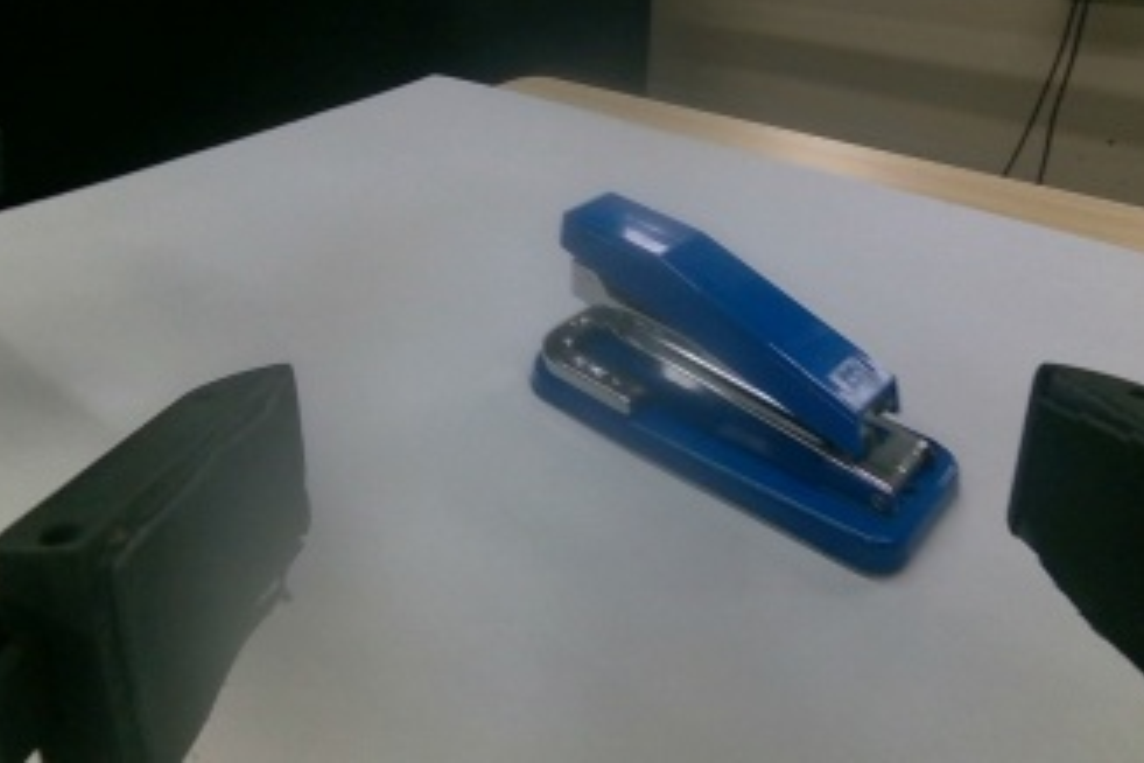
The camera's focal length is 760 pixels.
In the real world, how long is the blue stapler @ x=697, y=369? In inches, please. Approximately 5 inches
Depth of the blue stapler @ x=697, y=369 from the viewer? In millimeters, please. Approximately 228 millimeters
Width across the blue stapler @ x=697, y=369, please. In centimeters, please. Approximately 6 centimeters
